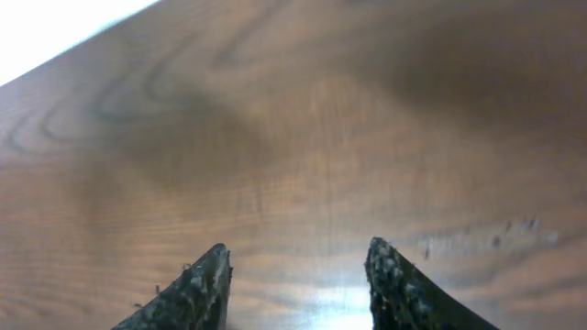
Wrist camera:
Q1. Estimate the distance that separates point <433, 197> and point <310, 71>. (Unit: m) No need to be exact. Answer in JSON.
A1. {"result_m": 0.15}

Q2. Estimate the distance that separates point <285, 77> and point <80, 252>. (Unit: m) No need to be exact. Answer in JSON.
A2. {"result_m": 0.33}

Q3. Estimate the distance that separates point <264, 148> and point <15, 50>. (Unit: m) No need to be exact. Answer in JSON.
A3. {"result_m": 0.40}

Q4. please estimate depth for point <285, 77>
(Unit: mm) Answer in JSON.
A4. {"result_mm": 273}

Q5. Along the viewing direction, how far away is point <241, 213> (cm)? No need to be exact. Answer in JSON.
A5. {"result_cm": 28}

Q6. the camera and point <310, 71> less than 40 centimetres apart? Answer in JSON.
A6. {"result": true}

